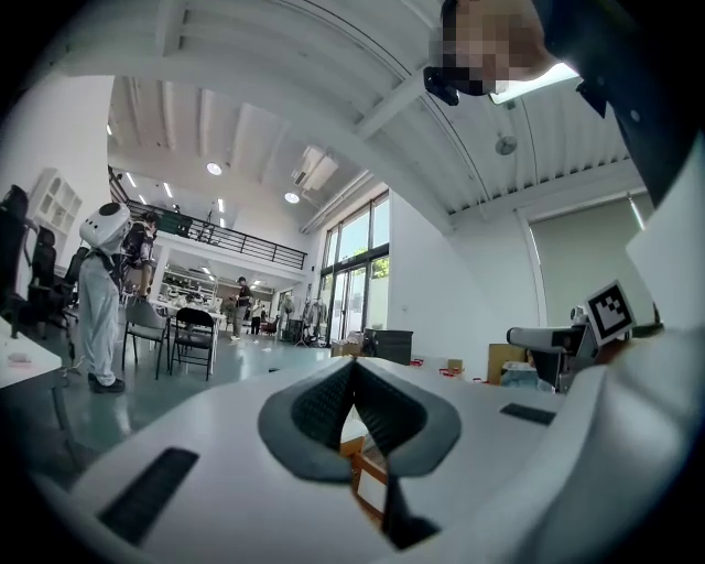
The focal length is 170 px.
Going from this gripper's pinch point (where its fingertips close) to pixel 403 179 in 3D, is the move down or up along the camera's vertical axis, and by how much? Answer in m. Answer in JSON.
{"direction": "up", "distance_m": 1.094}

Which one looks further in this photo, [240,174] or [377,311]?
[240,174]

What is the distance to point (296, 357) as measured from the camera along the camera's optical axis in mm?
3301

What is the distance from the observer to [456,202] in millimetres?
2054

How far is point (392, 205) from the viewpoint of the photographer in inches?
140.68

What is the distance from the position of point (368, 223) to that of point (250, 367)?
4.524 metres

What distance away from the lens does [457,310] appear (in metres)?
2.054

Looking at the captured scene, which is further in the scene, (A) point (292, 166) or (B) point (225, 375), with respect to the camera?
(A) point (292, 166)

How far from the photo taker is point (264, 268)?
564.9cm

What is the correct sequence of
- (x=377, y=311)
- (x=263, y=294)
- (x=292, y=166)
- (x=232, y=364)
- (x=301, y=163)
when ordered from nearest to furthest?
(x=232, y=364) → (x=377, y=311) → (x=301, y=163) → (x=292, y=166) → (x=263, y=294)

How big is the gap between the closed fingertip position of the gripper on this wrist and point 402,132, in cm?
190.4

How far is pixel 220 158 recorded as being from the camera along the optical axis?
407.7 centimetres

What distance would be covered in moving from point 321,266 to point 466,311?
5.103 m

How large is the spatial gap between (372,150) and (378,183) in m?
3.346

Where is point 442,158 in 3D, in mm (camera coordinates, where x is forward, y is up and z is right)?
(1436, 1328, 986)

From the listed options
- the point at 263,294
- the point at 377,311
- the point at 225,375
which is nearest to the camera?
the point at 225,375

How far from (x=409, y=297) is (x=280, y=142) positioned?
5.432m

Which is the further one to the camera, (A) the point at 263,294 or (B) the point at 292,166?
(A) the point at 263,294

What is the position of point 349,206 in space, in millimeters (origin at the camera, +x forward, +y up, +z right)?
(5166, 2405, -58)

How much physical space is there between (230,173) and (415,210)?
21.502 ft

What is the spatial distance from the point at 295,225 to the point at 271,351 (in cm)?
519.8

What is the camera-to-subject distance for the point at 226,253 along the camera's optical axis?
4859mm

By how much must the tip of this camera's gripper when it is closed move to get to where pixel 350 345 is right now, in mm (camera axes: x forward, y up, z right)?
(2858, -1165, -21)

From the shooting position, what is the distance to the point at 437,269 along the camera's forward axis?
2432 millimetres

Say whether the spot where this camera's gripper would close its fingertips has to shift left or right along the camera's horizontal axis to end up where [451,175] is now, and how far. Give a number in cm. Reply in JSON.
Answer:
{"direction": "right", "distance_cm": 119.2}

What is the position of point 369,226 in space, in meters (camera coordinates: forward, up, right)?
(4.582, 1.529, 0.513)

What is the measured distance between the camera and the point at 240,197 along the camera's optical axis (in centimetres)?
522.4
